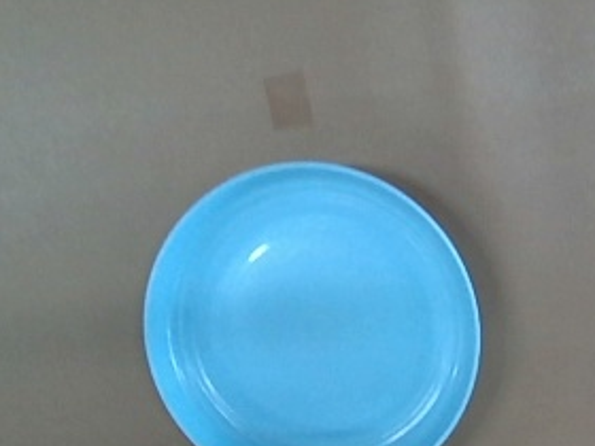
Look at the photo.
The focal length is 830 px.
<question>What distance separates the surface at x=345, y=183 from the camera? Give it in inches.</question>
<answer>Approx. 18.7 in</answer>
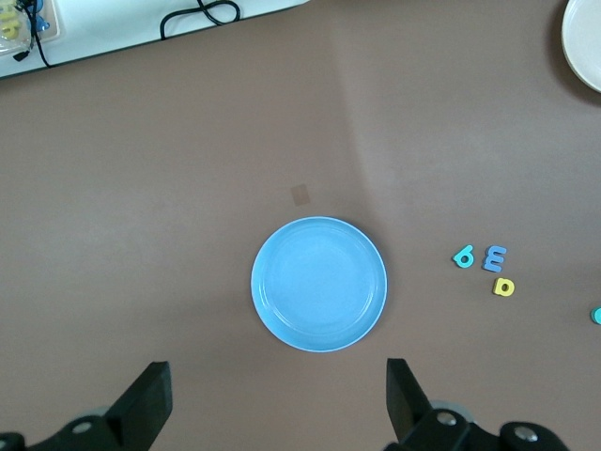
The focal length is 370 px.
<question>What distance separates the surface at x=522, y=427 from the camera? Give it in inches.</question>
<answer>Approx. 3.8 in</answer>
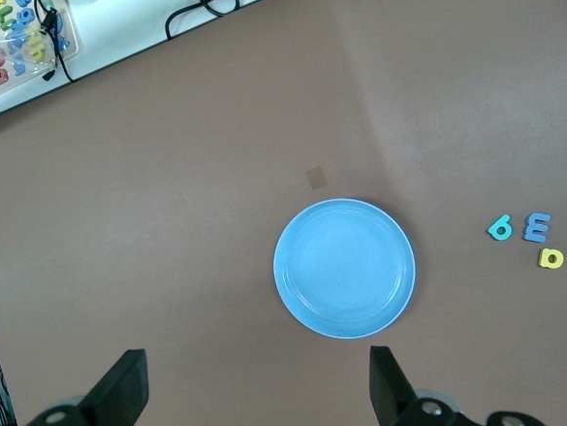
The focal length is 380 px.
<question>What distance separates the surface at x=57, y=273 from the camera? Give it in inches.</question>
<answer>Approx. 26.4 in</answer>
